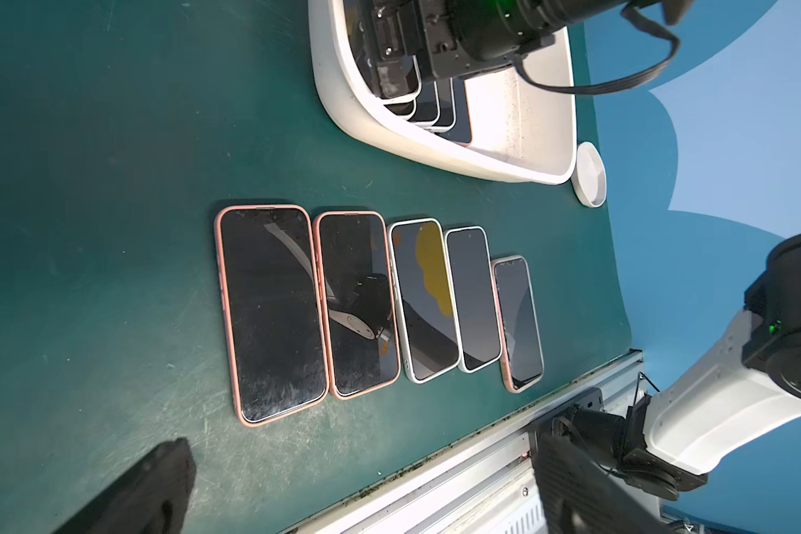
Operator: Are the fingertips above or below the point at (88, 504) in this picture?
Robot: above
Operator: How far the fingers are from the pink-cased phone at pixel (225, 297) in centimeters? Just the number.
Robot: 18.5
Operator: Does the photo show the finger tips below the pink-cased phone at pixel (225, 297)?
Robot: yes
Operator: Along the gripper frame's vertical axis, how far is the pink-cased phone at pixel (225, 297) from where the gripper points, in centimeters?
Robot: 5.9 down
